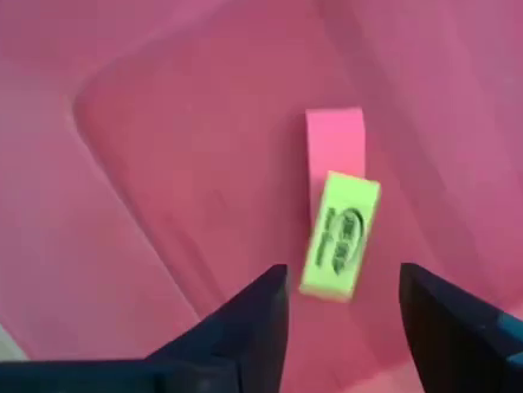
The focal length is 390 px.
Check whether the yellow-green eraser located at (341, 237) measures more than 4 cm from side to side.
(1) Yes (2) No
2
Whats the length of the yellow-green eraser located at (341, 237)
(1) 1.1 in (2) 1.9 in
2
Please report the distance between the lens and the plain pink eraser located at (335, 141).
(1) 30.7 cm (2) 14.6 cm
2
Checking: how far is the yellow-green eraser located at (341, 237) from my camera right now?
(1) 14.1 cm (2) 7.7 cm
1
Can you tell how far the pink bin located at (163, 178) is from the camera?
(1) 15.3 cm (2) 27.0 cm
1
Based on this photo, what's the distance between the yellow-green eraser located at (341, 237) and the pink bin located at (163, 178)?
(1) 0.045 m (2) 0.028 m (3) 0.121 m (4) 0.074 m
4
